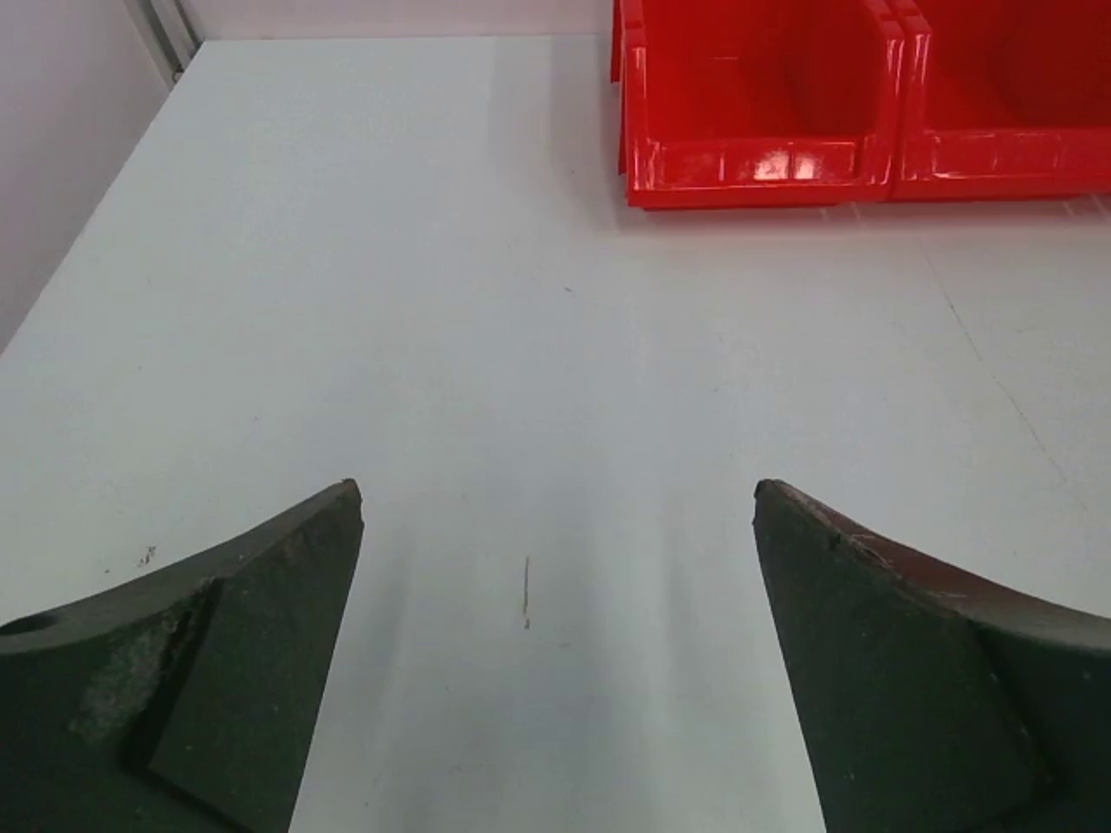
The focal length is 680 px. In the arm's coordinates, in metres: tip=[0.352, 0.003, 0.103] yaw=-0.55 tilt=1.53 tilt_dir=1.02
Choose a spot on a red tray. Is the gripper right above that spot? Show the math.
Red tray: pixel (761, 103)
Where the gripper would land: (567, 648)
Gap right in the image ≈ 0.121 m
Gap up in the image ≈ 0.319 m
Image right, in the arm's axes = (cos(yaw), sin(yaw)) = (cos(-0.55), sin(-0.55)) = (0.853, -0.523)
Image up, in the arm's axes = (-sin(yaw), cos(yaw)) = (0.523, 0.853)
Move = gap right * image right + gap up * image up = 0.121 * (0.853, -0.523) + 0.319 * (0.523, 0.853) = (0.270, 0.209) m
New position = tip + move = (0.352, 0.003) + (0.270, 0.209) = (0.622, 0.212) m
Distance to move = sqrt(0.270^2 + 0.209^2) = 0.341 m
Lined up (within 0.02 m)? 0.341 >= 0.02, so no
